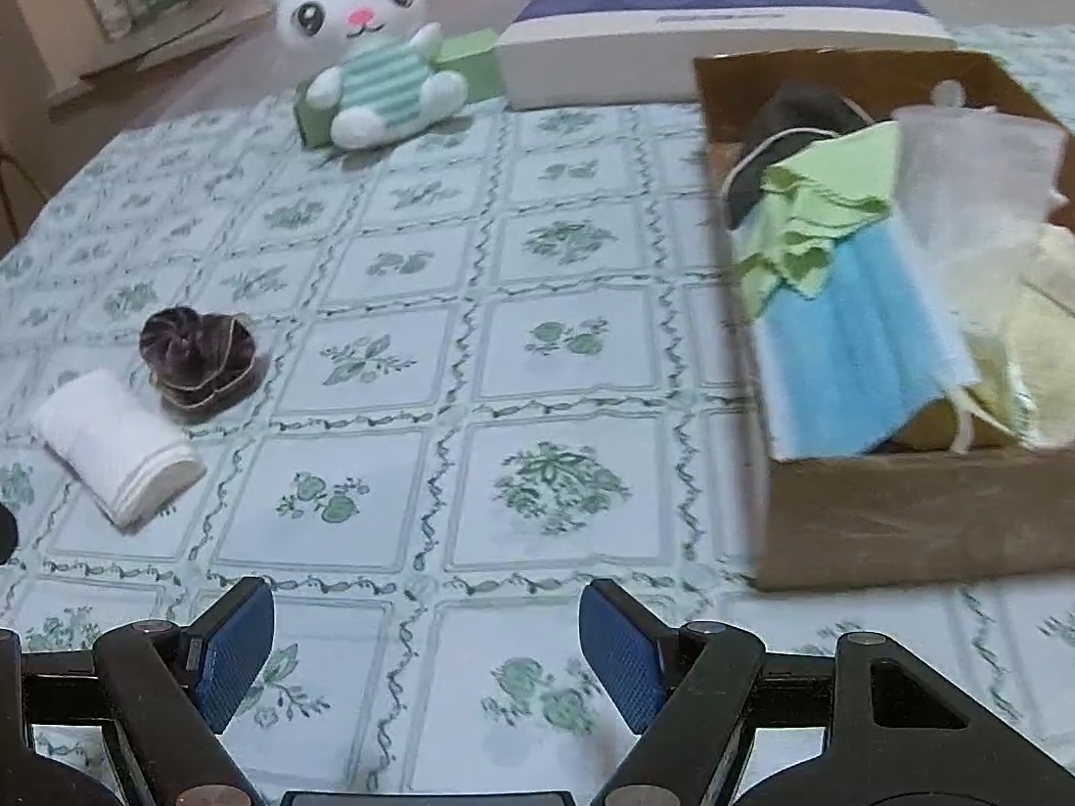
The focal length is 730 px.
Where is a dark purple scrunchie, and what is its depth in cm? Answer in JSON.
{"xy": [198, 359], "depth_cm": 35.6}
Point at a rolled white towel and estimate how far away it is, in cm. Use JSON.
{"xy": [118, 446], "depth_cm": 32.4}
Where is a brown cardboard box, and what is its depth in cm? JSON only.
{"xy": [958, 499], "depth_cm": 17.2}
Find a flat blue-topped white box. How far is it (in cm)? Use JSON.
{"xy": [711, 25], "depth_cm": 44.9}
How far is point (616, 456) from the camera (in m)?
0.280
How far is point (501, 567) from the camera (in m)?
0.258
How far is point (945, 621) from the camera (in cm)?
18.8
